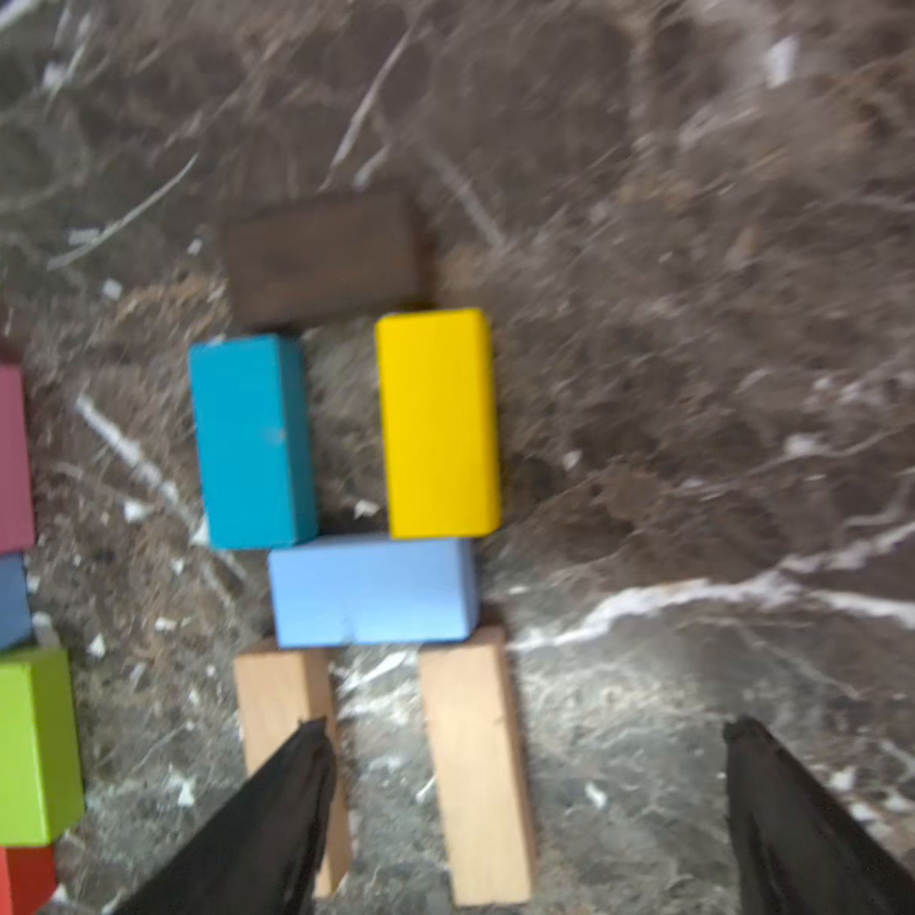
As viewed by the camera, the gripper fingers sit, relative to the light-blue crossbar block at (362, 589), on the right.
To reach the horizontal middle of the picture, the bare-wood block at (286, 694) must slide right.
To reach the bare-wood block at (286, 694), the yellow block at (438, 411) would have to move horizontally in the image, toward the left.
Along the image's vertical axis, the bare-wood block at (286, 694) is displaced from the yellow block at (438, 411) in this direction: down.
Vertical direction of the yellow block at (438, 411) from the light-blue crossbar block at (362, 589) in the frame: up
